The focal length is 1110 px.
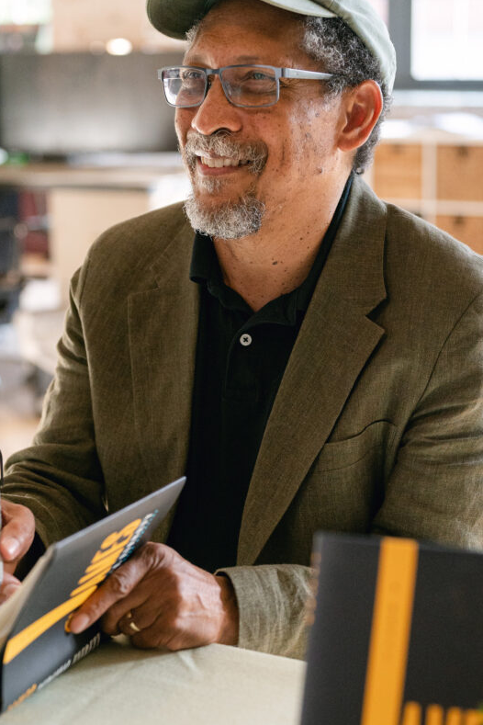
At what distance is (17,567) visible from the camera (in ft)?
4.19

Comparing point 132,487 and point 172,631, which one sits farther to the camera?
point 132,487

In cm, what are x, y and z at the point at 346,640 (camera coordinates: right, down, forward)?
(6, 16, 62)

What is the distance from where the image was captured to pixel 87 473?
1.50m

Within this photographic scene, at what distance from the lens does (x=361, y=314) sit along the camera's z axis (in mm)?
1368

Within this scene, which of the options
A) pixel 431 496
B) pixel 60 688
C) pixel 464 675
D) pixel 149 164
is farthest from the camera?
pixel 149 164

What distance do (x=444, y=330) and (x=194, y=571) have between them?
42 cm

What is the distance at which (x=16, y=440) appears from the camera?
419cm

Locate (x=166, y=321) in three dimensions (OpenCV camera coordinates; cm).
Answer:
(-10, -6, 149)

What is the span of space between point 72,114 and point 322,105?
173 inches

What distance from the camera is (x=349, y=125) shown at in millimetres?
1476

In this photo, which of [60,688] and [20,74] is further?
[20,74]

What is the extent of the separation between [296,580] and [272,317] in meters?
0.36

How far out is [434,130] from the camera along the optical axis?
20.6ft

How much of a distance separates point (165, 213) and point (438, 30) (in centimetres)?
581

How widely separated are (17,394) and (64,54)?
1.82 metres

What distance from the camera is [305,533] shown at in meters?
1.36

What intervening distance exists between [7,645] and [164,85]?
851mm

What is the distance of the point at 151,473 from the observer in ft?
4.78

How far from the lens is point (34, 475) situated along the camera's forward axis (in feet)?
4.67

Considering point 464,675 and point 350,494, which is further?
point 350,494

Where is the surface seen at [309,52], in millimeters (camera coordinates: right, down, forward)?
(84, -383, 1380)

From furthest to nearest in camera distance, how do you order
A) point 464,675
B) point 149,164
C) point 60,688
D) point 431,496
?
1. point 149,164
2. point 431,496
3. point 60,688
4. point 464,675
